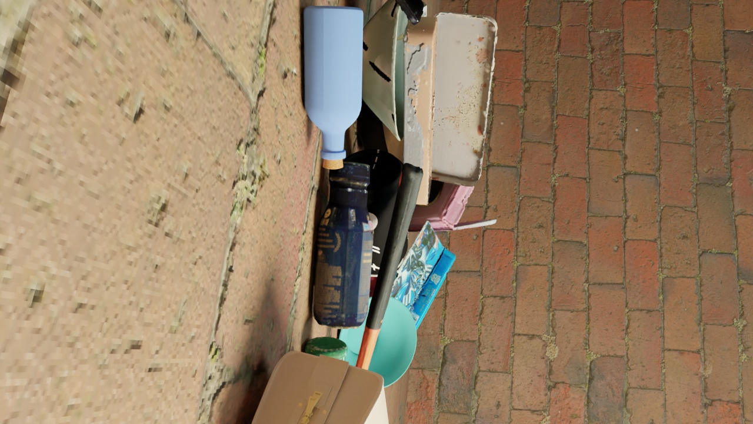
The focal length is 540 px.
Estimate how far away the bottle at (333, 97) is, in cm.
45.1
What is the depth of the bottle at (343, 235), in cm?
53.1
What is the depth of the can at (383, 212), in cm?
63.1
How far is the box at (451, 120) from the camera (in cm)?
62.8
